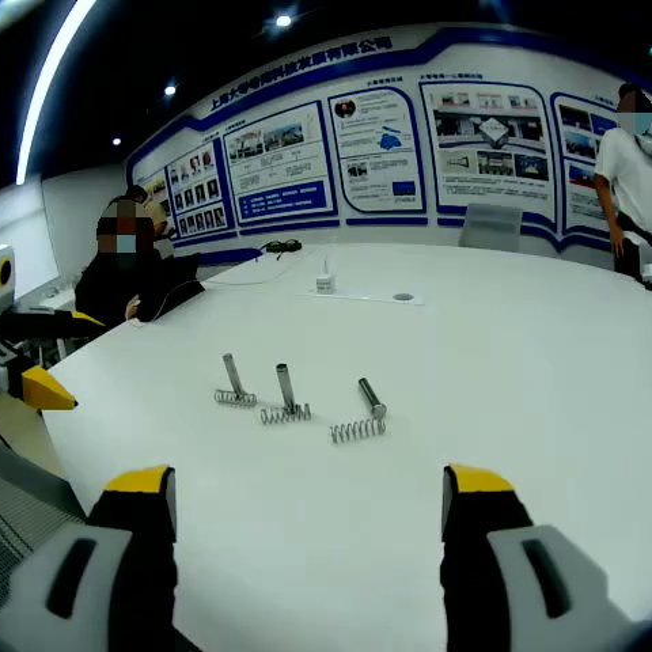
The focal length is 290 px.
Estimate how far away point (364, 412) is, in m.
0.287
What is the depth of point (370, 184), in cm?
202.9
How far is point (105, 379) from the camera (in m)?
0.422
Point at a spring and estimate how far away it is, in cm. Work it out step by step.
Pixel: (355, 431)
Edges: (330, 436), (385, 425)
Apparent span = √((385 − 330)² + (436 − 425)²) = 56 px
Actual span ≈ 5.3 cm
Distance = focal length × actual span / apparent span = 290 × 5.3 / 56 = 27.4 cm
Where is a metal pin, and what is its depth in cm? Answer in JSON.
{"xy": [376, 408], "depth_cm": 26.6}
